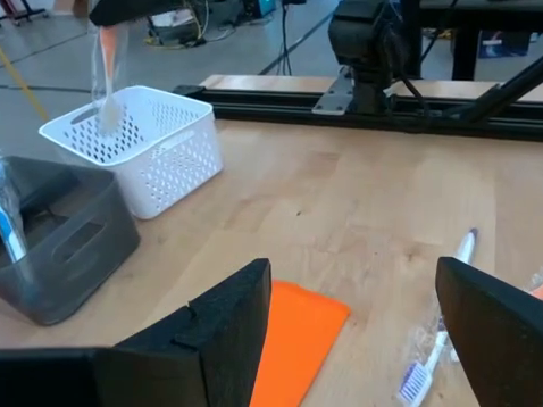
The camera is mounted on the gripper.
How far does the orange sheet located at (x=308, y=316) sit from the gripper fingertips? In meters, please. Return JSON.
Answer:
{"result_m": 0.207}
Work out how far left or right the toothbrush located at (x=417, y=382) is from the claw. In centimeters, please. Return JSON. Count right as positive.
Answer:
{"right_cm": 5.8}
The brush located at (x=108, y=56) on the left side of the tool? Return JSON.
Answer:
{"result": true}
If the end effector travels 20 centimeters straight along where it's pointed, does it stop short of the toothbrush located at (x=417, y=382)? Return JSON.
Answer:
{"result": false}
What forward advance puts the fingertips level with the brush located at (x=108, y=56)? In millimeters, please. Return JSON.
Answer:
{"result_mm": 247}
